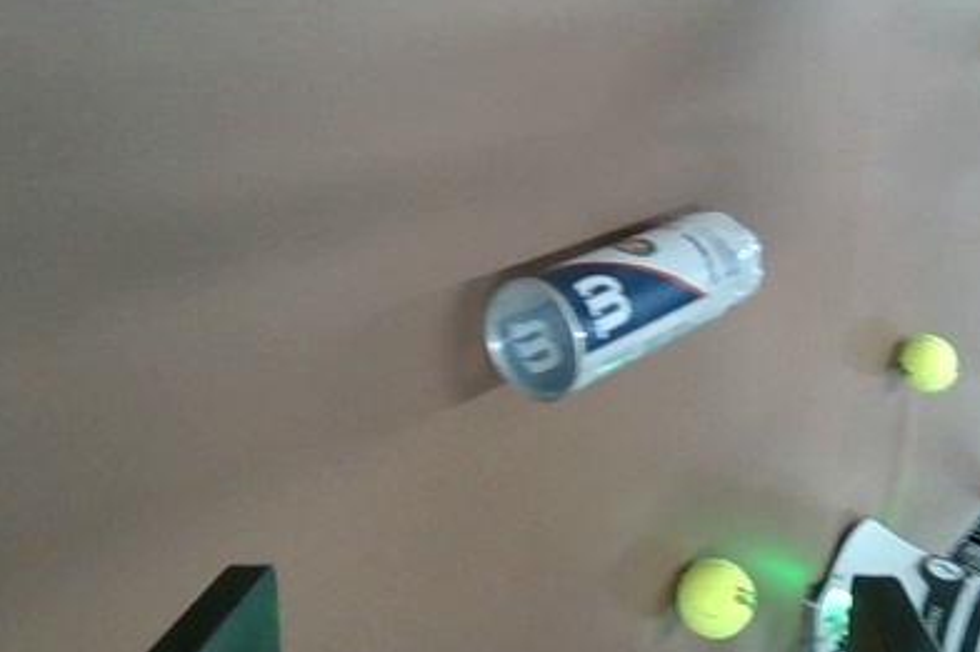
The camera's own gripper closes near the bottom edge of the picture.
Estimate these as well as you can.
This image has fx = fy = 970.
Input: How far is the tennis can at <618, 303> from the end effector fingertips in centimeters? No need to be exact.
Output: 43
